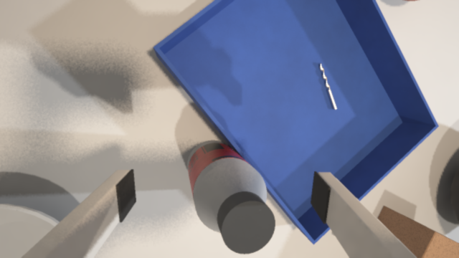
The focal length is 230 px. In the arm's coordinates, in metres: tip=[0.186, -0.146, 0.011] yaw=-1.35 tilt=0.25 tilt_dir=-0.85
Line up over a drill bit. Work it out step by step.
Drill bit: at (328, 88)
Where the gripper would land: (215, 171)
Gap right in the image ≈ 0.138 m
Gap up in the image ≈ 0.059 m
Image right, in the arm's axes = (cos(yaw), sin(yaw)) = (cos(-1.35), sin(-1.35)) = (0.219, -0.976)
Image up, in the arm's axes = (-sin(yaw), cos(yaw)) = (0.976, 0.219)
Move = gap right * image right + gap up * image up = 0.138 * (0.219, -0.976) + 0.059 * (0.976, 0.219) = (0.088, -0.122) m
New position = tip + move = (0.186, -0.146) + (0.088, -0.122) = (0.274, -0.268) m
Length of the move = sqrt(0.088^2 + (-0.122)^2) = 0.150 m
Already lined up (within 0.02 m)? 0.150 >= 0.02, so no
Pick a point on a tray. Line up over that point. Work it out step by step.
Tray: at (290, 96)
Where the gripper would land: (215, 171)
Gap right in the image ≈ 0.095 m
Gap up in the image ≈ 0.050 m
Image right, in the arm's axes = (cos(yaw), sin(yaw)) = (cos(-1.35), sin(-1.35)) = (0.219, -0.976)
Image up, in the arm's axes = (-sin(yaw), cos(yaw)) = (0.976, 0.219)
Move = gap right * image right + gap up * image up = 0.095 * (0.219, -0.976) + 0.050 * (0.976, 0.219) = (0.070, -0.082) m
New position = tip + move = (0.186, -0.146) + (0.070, -0.082) = (0.256, -0.228) m
Length of the move = sqrt(0.070^2 + (-0.082)^2) = 0.108 m
Already lined up (within 0.02 m)? 0.108 >= 0.02, so no
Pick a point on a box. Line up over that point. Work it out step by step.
Box: at (418, 236)
Where the gripper would land: (215, 171)
Gap right in the image ≈ 0.231 m
Gap up in the image ≈ -0.099 m
Image right, in the arm's axes = (cos(yaw), sin(yaw)) = (cos(-1.35), sin(-1.35)) = (0.219, -0.976)
Image up, in the arm's axes = (-sin(yaw), cos(yaw)) = (0.976, 0.219)
Move = gap right * image right + gap up * image up = 0.231 * (0.219, -0.976) + (-0.099) * (0.976, 0.219) = (-0.046, -0.247) m
New position = tip + move = (0.186, -0.146) + (-0.046, -0.247) = (0.140, -0.393) m
Length of the move = sqrt((-0.046)^2 + (-0.247)^2) = 0.251 m
Already lined up (within 0.02 m)? 0.251 >= 0.02, so no
